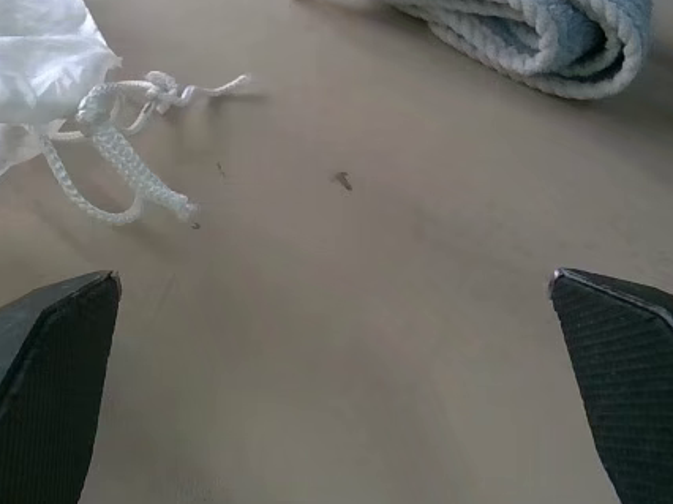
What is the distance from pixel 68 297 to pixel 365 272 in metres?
0.10

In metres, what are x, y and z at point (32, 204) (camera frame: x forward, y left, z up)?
(0.153, 0.078, 0.012)

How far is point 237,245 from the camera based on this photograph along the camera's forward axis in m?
0.17

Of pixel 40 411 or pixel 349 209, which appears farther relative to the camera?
pixel 349 209

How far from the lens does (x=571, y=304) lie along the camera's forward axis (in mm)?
100

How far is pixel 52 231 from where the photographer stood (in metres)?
0.15

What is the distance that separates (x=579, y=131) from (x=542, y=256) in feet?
0.25

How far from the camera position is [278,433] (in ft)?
0.43

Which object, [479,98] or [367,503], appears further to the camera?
[479,98]

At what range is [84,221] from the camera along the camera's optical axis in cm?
15.5

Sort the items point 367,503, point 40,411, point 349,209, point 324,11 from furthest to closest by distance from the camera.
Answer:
point 324,11 > point 349,209 > point 367,503 > point 40,411

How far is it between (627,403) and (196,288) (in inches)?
3.89

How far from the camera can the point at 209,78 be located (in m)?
0.21

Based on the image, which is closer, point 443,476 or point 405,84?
point 443,476

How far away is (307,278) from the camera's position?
0.16 metres

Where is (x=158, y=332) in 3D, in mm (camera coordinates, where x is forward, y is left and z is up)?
(140, 41, -18)

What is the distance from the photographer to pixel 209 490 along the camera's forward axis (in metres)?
0.12

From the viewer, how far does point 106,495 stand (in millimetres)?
112

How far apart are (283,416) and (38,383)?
7.5 cm

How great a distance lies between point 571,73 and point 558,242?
9.7 centimetres

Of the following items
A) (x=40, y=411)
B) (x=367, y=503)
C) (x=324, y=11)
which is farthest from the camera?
(x=324, y=11)

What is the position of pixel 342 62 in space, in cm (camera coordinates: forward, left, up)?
(24.2, -0.2, 7.3)
